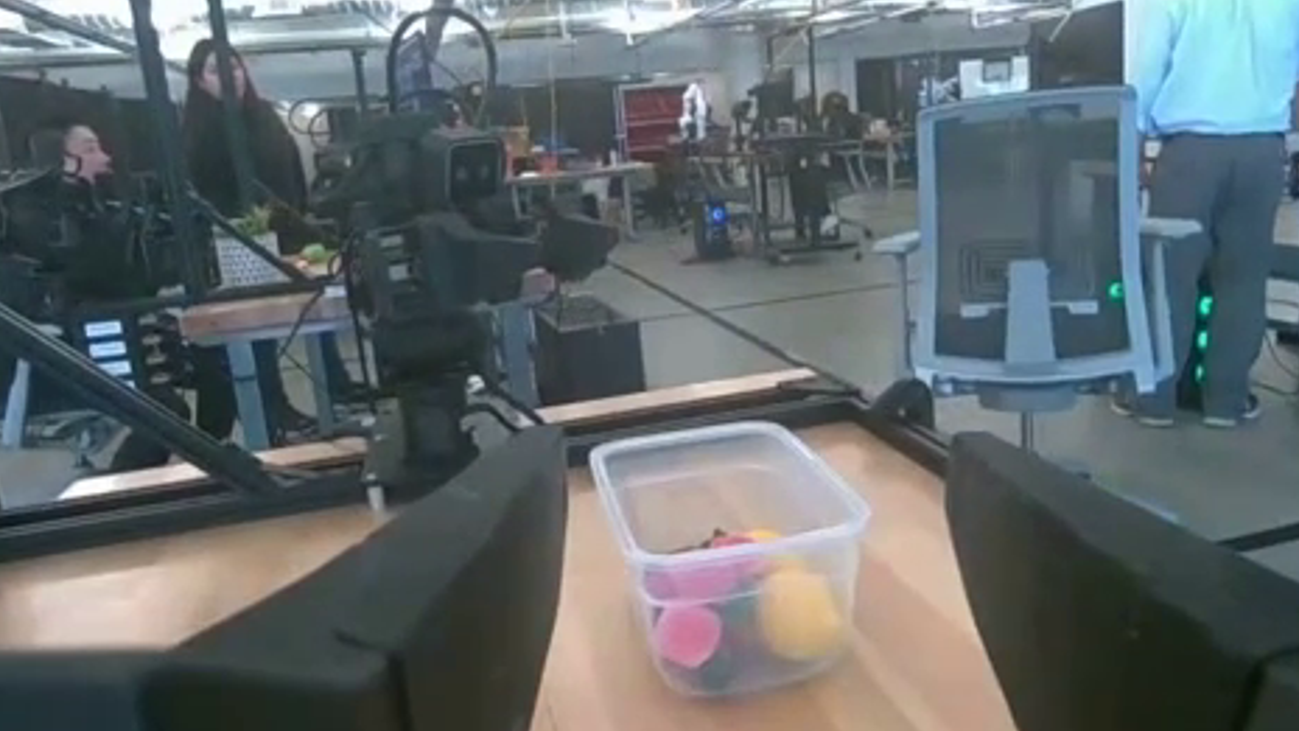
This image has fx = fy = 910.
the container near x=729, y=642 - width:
12.1 cm
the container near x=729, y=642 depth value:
43.1 cm
